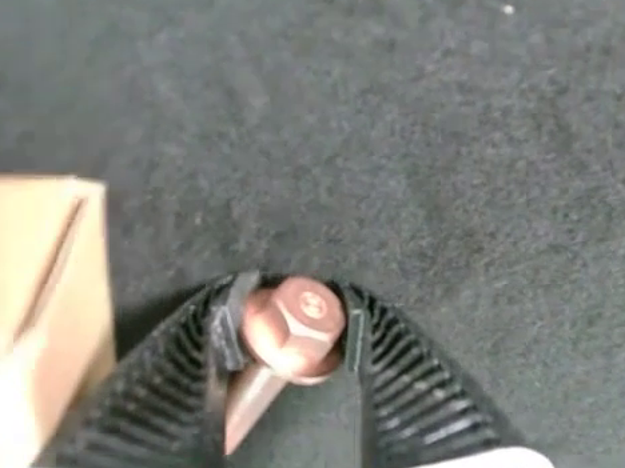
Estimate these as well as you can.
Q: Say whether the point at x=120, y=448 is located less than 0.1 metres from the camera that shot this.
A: yes
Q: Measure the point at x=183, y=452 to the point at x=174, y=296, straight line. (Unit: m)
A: 0.070 metres
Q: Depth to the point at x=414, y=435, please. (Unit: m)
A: 0.085 metres
